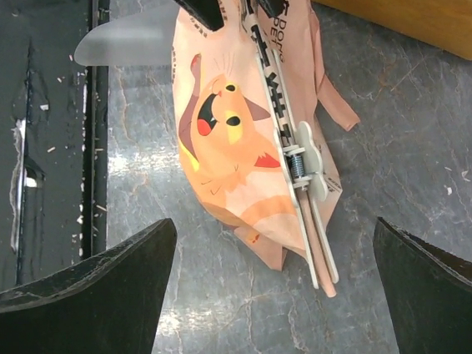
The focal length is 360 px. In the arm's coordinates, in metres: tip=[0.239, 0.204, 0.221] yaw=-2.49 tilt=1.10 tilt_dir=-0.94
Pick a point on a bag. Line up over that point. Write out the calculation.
Bag: pixel (228, 148)
Going straight down, the gripper lands at: (265, 249)
Error right in the image ≈ -0.029 m
Error up in the image ≈ 0.071 m
Image right, in the arm's axes = (cos(yaw), sin(yaw)) = (cos(-2.49), sin(-2.49)) = (-0.795, -0.606)
Image up, in the arm's axes = (-sin(yaw), cos(yaw)) = (0.606, -0.795)
Move = error right * image right + error up * image up = -0.029 * (-0.795, -0.606) + 0.071 * (0.606, -0.795) = (0.066, -0.039) m
Target = tip + move = (0.239, 0.204) + (0.066, -0.039) = (0.305, 0.165) m
Length of the move = sqrt(0.066^2 + (-0.039)^2) = 0.077 m
Lined up to begin with (within 0.02 m)? 0.077 >= 0.02, so no
